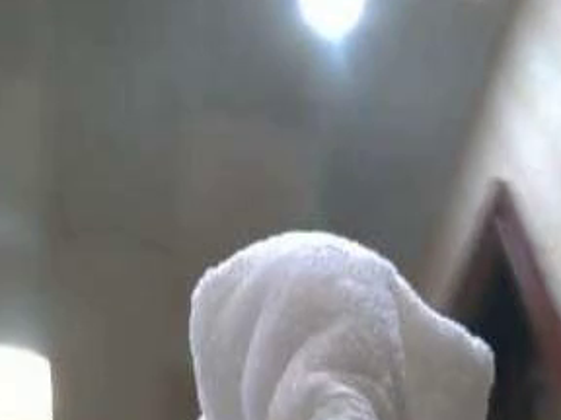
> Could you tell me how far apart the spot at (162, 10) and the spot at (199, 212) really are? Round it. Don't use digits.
Thirty-three centimetres.
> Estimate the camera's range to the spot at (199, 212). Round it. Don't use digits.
One hundred thirty-five centimetres.
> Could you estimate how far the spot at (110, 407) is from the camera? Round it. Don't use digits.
One hundred fifty-eight centimetres.
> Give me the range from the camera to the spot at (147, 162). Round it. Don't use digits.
One hundred twenty-eight centimetres.
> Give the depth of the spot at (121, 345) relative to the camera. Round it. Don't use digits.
One hundred forty-nine centimetres.
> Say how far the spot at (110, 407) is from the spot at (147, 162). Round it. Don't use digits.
Fifty-six centimetres.
